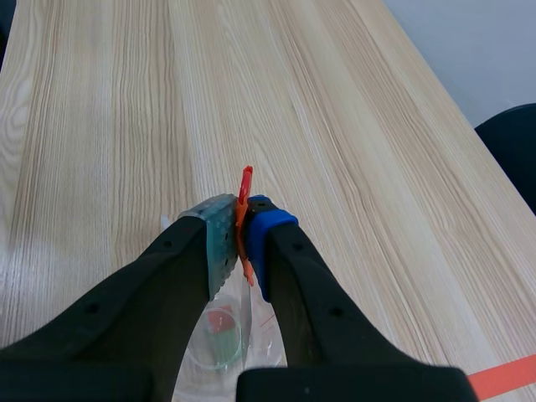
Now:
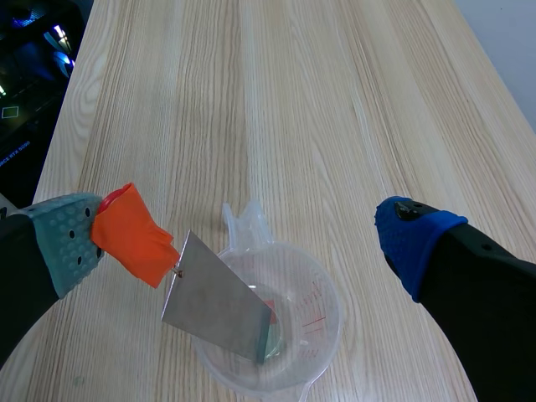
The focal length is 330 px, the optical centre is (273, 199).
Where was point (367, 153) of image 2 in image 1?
[309, 149]
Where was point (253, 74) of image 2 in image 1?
[190, 83]
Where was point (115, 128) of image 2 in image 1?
[49, 152]
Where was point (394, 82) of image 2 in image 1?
[329, 77]
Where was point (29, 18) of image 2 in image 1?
out of view
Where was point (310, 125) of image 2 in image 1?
[251, 127]
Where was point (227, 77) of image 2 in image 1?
[163, 88]
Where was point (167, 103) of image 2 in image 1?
[102, 121]
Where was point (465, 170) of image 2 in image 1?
[403, 154]
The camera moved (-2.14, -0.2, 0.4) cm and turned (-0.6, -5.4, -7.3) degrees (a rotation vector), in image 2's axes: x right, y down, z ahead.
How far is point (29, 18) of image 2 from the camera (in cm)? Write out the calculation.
Match in image 1: out of view, so can't triangulate
Estimated depth ≈ 77.2 cm
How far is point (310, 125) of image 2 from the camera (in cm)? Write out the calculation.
Match in image 1: (251, 127)
Lens distortion: small
Without the rotation = (251, 127) rotated by (0.6, 5.4, 7.3) degrees = (292, 123)
Parallax in x = 292 − 310 = -18 px
Pixels from centre = 292 − 273 = 19 px
Depth = (focal length × move right − pixels from centre × move ahead) ÷ parallax = (330 × (-2.14) − 19 × 0.4) ÷ (-18) = (-706.2 − 7.6) ÷ (-18) = -713.8 ÷ (-18) = 39.7 cm
